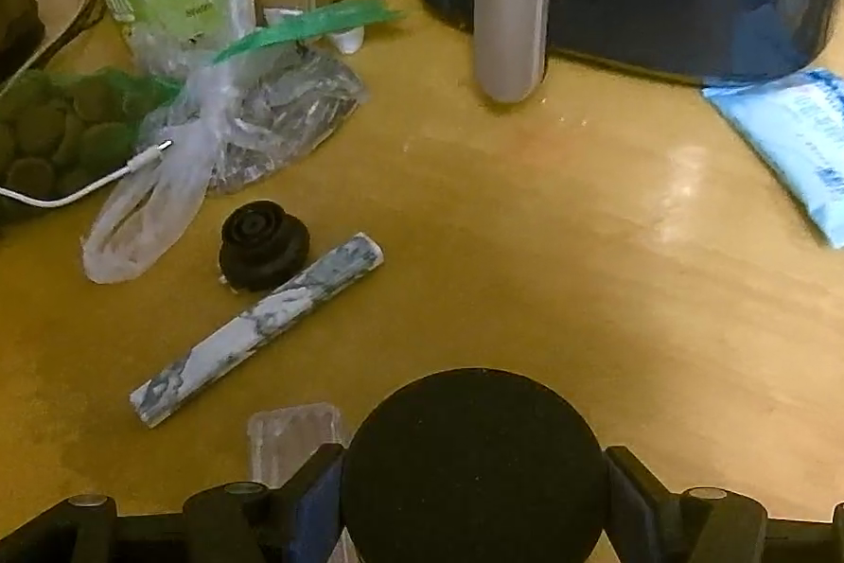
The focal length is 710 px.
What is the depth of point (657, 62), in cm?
35.4
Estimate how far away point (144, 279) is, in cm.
30.5
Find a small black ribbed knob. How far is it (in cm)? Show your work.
Position in the image: (263, 240)
Endpoints: (220, 242), (309, 253)
Size in the image = sqrt((309 - 220)**2 + (253 - 242)**2) = 90 px
Physical size ~ 3.9 cm
Distance from the camera = focal length * physical size / size in the image = 710 * 3.9 / 90 = 30.8 cm
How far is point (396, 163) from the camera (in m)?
0.340
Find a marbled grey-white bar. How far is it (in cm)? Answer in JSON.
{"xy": [258, 340], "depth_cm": 27.0}
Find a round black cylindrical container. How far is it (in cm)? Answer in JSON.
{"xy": [471, 491], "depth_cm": 12.6}
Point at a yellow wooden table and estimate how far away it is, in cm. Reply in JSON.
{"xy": [627, 278], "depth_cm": 28.6}
